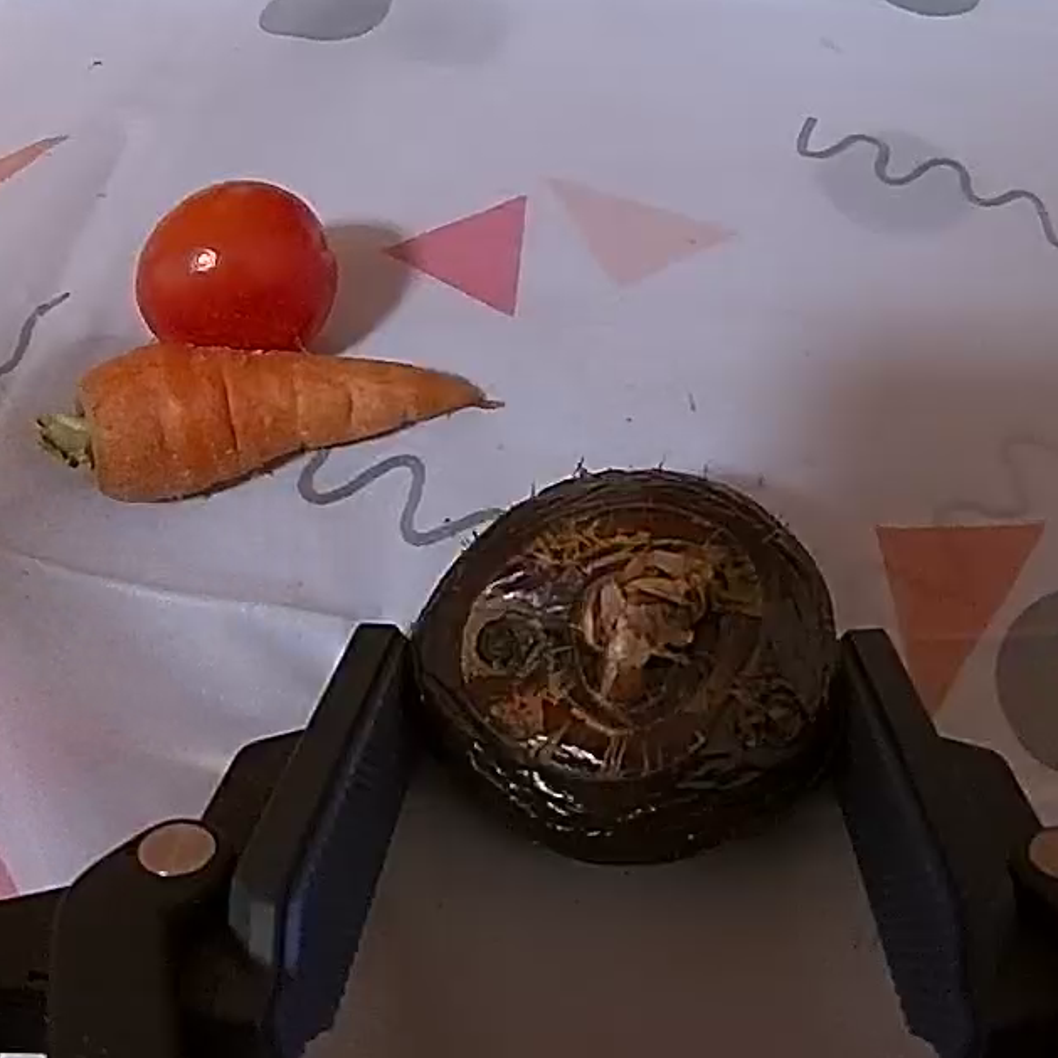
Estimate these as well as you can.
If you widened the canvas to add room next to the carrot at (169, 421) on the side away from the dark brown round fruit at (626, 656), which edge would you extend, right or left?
left

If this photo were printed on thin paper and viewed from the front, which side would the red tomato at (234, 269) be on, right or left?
left

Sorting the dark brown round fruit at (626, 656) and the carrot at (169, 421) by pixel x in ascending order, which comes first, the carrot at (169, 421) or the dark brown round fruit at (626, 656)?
the carrot

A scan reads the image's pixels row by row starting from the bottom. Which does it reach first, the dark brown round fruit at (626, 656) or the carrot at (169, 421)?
the dark brown round fruit

